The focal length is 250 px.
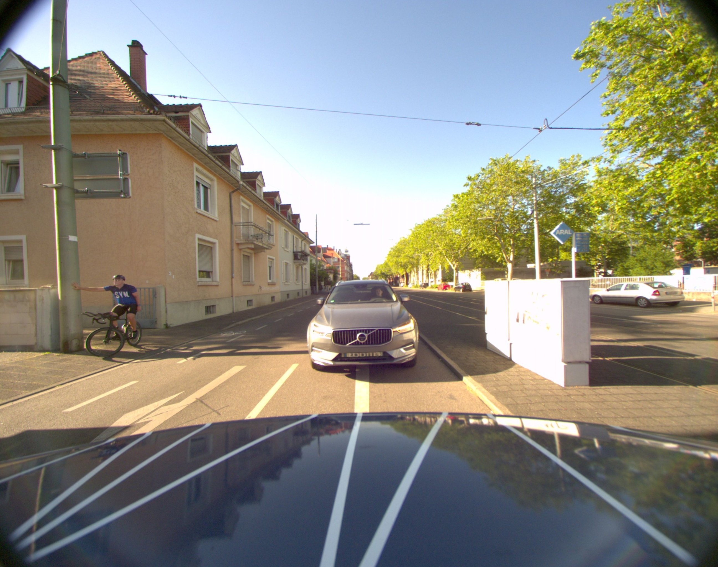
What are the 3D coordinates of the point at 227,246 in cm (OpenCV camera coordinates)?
(-718, -216, 1364)

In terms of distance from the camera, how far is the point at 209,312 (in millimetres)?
12224

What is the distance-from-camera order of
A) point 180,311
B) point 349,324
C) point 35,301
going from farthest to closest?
point 180,311, point 35,301, point 349,324

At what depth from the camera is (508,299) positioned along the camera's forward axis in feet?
14.3

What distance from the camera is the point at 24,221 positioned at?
9.19 m

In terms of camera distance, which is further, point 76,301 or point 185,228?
point 185,228

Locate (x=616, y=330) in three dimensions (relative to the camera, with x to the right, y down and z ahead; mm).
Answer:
(7530, 1297, 7424)

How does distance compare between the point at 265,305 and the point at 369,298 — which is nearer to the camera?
the point at 369,298

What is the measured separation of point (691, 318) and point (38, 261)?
2510cm

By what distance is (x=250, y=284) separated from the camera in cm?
1614

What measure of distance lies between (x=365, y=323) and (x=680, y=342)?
7.58m

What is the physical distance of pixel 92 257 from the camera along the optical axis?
9155mm

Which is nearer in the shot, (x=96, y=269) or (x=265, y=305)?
(x=96, y=269)

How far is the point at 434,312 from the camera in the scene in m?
12.6

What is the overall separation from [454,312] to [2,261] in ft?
60.5

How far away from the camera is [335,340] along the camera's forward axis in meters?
3.76

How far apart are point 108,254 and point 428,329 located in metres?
11.7

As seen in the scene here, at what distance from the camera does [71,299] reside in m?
5.89

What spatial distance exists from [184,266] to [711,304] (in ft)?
75.7

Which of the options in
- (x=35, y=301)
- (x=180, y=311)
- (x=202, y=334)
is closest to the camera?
(x=35, y=301)

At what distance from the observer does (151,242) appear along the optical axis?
921 cm

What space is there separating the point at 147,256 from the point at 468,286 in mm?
38892

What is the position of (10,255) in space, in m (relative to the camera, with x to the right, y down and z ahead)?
(-13.14, -1.17, 9.48)
